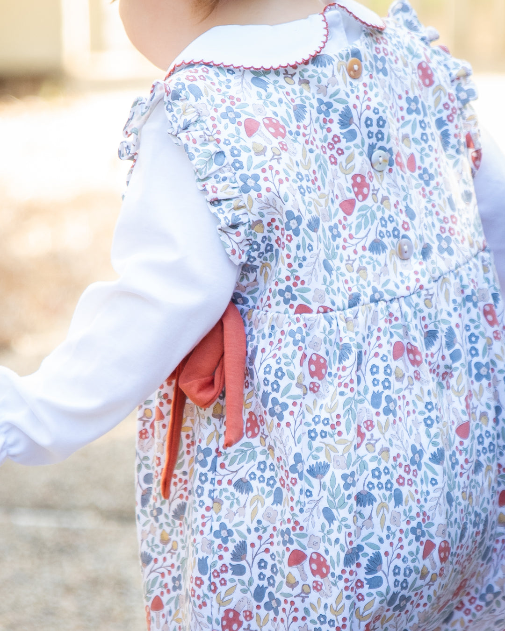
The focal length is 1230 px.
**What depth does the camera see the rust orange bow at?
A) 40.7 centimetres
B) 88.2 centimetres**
B

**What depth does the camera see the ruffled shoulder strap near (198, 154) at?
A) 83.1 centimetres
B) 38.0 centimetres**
A

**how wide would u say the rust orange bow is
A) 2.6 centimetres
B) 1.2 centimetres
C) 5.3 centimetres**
C

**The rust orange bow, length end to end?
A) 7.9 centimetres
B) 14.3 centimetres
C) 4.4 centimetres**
B

